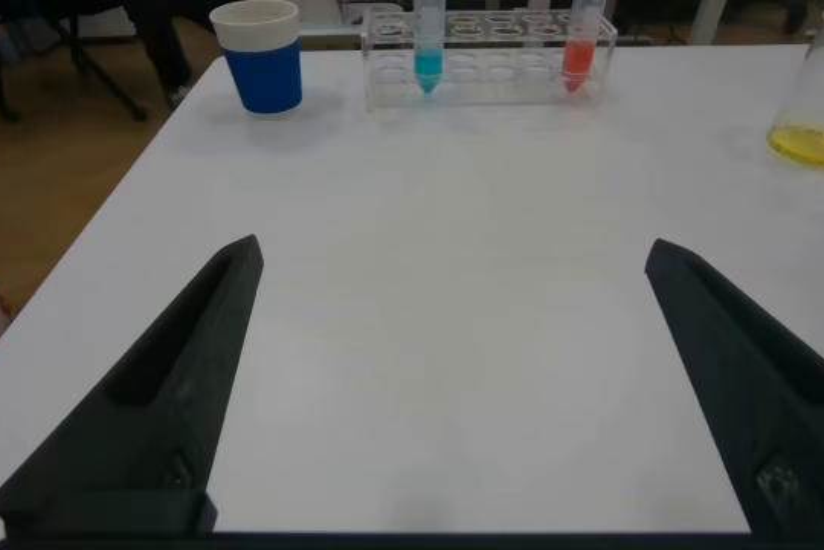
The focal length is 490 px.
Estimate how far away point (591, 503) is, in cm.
22.1
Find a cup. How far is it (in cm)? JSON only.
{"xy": [257, 23], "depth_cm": 41.9}
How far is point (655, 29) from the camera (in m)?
2.859
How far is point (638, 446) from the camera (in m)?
0.239
